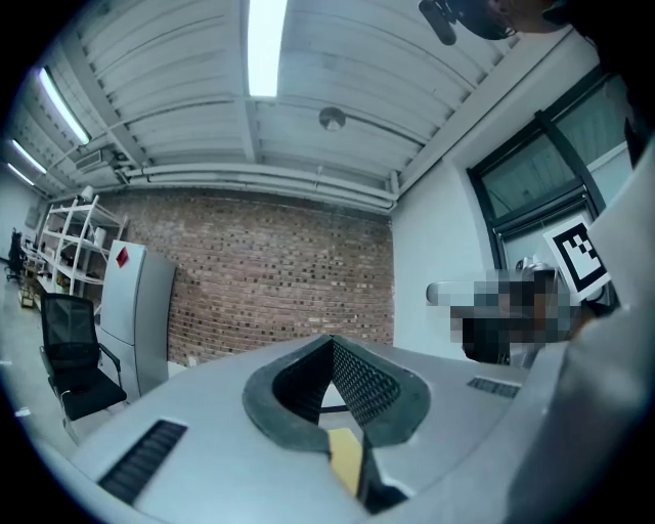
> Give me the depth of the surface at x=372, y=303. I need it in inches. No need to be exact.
68 inches
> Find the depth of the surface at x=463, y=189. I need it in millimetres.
987 millimetres
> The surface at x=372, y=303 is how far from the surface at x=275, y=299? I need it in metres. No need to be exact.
1.07 metres
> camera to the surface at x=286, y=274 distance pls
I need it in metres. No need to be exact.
1.57 metres
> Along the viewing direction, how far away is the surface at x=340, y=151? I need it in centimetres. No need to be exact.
150 centimetres
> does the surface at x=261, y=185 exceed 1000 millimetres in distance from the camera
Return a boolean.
true
